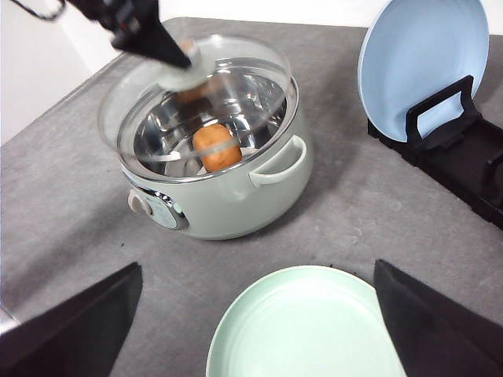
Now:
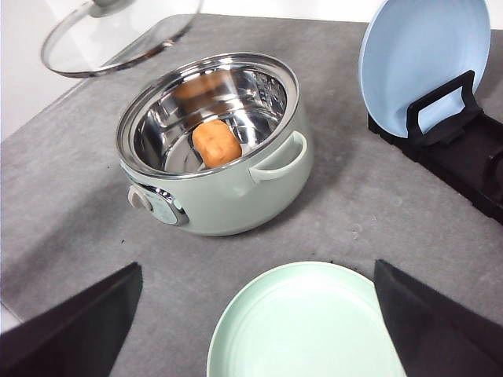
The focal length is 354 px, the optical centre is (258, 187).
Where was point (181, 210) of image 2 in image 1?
[181, 213]
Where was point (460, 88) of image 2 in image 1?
[458, 93]
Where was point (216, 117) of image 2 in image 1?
[216, 121]
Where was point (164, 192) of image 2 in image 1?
[164, 195]
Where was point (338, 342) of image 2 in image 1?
[337, 346]
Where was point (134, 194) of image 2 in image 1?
[134, 198]
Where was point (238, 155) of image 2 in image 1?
[238, 159]
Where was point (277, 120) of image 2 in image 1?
[277, 124]
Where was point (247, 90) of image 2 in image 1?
[248, 95]
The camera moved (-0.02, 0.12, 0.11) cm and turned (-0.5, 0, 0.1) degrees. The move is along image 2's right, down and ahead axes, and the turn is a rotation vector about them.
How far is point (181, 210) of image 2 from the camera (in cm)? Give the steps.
Same point in image 1: (181, 213)
Lens distortion: small
With the camera's turn undone = (181, 213) rotated by (0.5, 0, -0.1) degrees = (181, 210)
Disparity in x = 181 − 181 = 0 px, too small to triangulate
Depth ≈ 41.6 cm
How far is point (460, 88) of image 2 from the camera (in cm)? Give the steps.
Same point in image 1: (458, 93)
Lens distortion: small
With the camera's turn undone = (458, 93) rotated by (0.5, 0, -0.1) degrees = (458, 89)
Disparity in x = 458 − 460 = -2 px, too small to triangulate
Depth ≈ 47.3 cm
